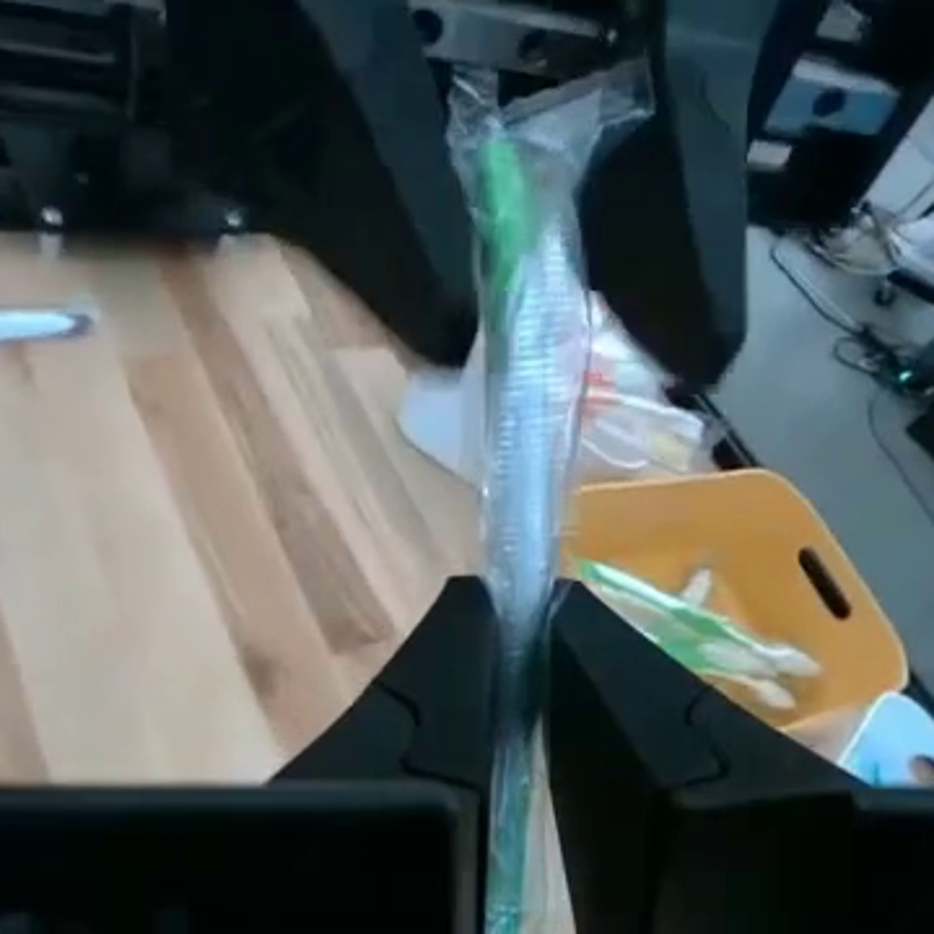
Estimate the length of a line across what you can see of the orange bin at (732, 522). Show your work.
True size ~ 17.8 cm
Edge pixels: (634, 483), (880, 694)
Size in pixels = sqrt((880 - 634)**2 + (694 - 483)**2) = 324 px
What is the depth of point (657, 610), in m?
0.45
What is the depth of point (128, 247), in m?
0.50
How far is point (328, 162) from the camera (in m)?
0.11
